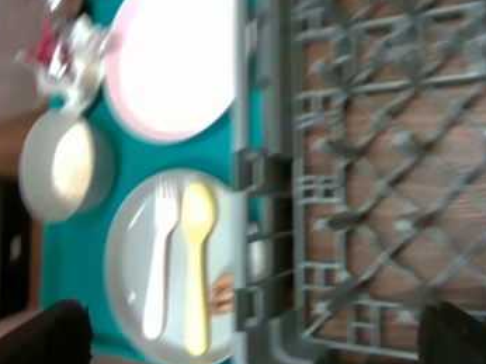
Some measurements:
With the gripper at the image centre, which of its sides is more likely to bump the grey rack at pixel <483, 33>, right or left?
right
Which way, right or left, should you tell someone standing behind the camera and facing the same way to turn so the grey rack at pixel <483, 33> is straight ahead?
right
